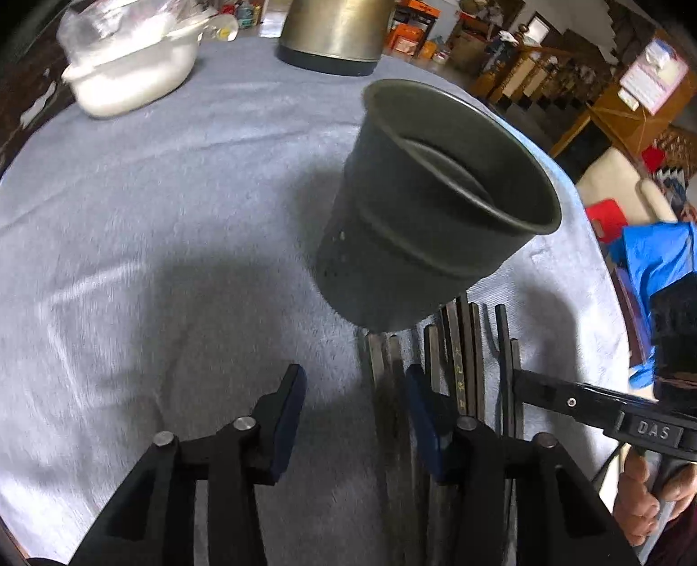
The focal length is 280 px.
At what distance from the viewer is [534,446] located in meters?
0.061

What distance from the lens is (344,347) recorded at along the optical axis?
0.504ft

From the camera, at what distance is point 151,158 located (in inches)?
7.01

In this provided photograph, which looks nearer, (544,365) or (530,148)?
(544,365)

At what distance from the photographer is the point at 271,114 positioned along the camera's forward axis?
242 mm

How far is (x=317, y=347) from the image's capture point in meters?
0.149

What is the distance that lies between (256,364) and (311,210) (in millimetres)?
112

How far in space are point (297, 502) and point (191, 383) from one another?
0.083m

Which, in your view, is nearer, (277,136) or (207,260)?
(207,260)

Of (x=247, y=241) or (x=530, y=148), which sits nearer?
(x=247, y=241)

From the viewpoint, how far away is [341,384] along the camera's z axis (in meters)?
0.144

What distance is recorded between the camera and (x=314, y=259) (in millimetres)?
174

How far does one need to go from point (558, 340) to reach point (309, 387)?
23.1cm

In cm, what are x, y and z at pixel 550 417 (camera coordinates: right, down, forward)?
(16.9, 10.9, 16.4)

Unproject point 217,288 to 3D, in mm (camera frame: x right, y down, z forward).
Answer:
(-76, 2, 148)

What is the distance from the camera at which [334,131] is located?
0.249 m

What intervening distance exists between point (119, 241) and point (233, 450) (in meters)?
0.166

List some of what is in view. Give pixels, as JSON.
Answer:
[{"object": "dark grey perforated utensil holder", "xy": [424, 208]}, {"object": "brass-coloured kettle", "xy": [334, 28]}]
